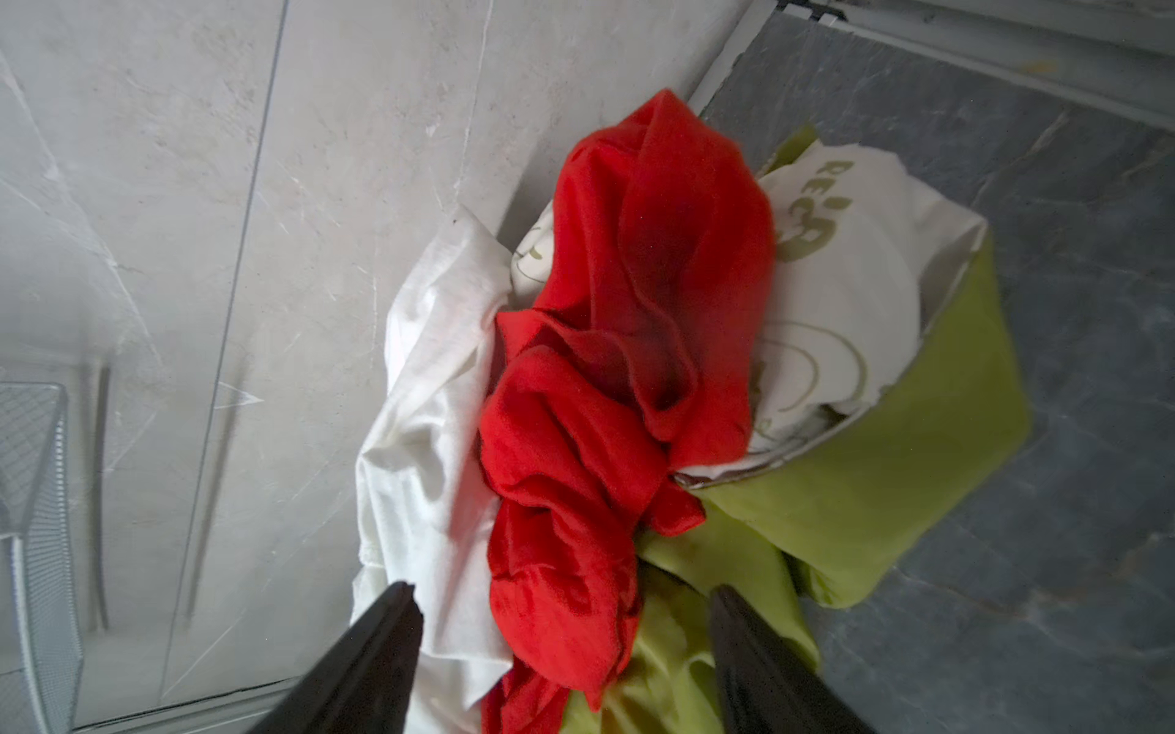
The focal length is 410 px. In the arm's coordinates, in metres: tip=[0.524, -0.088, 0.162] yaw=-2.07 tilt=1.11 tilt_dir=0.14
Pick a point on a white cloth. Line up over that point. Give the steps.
White cloth: pixel (426, 498)
Spot straight below the gripper: (770, 567)
Error right in the image ≈ -0.081 m
Error up in the image ≈ 0.024 m
Image right, in the arm's axes = (cos(yaw), sin(yaw)) = (cos(-2.07), sin(-2.07)) = (-0.479, -0.878)
Image up, in the arm's axes = (-sin(yaw), cos(yaw)) = (0.878, -0.479)
Move = error right × image right + error up × image up = -0.081 × (-0.479, -0.878) + 0.024 × (0.878, -0.479) = (0.060, 0.060) m
Target = tip + move = (0.524, -0.088) + (0.060, 0.060) = (0.584, -0.028) m
Distance to move = √(0.060² + 0.060²) = 0.085 m
Lined up before moving (within 0.02 m)? 0.085 ≥ 0.02, so no
